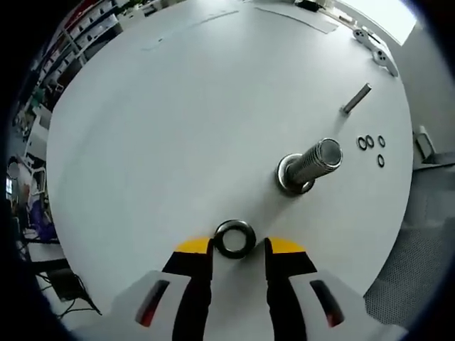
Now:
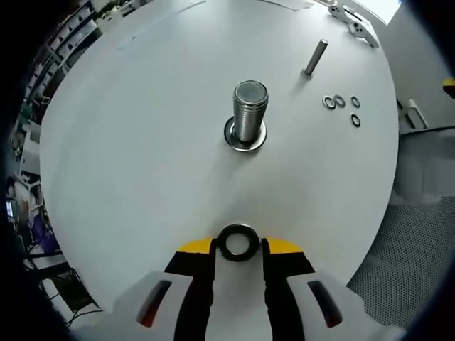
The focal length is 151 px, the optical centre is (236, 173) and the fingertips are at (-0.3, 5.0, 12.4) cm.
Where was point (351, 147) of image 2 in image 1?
[375, 186]
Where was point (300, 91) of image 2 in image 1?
[339, 130]
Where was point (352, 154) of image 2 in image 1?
[374, 193]
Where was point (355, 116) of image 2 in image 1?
[380, 156]
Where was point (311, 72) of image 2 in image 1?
[349, 110]
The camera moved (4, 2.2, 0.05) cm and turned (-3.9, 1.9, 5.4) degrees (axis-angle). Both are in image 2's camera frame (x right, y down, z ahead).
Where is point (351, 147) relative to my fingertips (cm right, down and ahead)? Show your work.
Same point in image 1: (375, 186)
Lens distortion: too large to triangulate
Depth ≈ 13.5 cm
Right of the camera ≈ 13.3 cm
Down from the camera ≈ -3.0 cm
Offset = (right, down, depth) - fingertips = (13.3, -3.0, 13.5) - (-0.3, 5.0, 12.4) = (13.6, -8.0, 1.1) cm
If I closed now, would that point be between the fingertips? no
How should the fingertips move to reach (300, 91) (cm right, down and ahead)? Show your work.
Same point in image 1: (339, 130)
Lens distortion: too large to triangulate
Depth ≈ 14.5 cm
Right of the camera ≈ 7.4 cm
Down from the camera ≈ -9.4 cm
Offset = (right, down, depth) - fingertips = (7.4, -9.4, 14.5) - (-0.3, 5.0, 12.4) = (7.7, -14.4, 2.1) cm
If I closed now, would that point be between the fingertips? no
